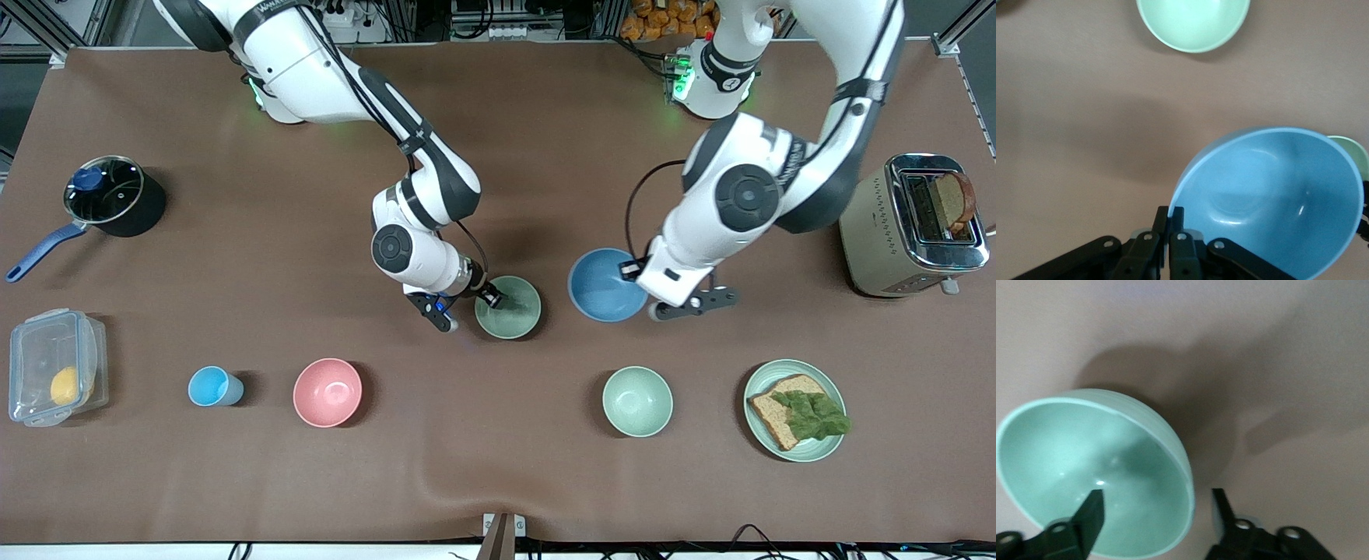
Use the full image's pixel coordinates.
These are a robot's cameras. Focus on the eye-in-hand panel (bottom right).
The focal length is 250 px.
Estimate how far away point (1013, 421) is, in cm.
14.3
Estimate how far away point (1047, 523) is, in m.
0.186
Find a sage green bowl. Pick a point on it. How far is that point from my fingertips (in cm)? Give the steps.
Where the fingertips would meet: at (1158, 497), depth ~ 16.4 cm
Sage green bowl: at (1090, 469), depth ~ 20.9 cm
Forward = object depth - fingertip depth = 20.9 - 16.4 = 4.5 cm
Right of the fingertips ~ -6.0 cm
Down from the fingertips ~ -0.6 cm
Total distance = sqrt(forward**2 + right**2 + down**2) = sqrt(4.5**2 + (-6.0)**2 + (-0.6)**2) = 7.5 cm
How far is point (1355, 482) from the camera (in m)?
0.180
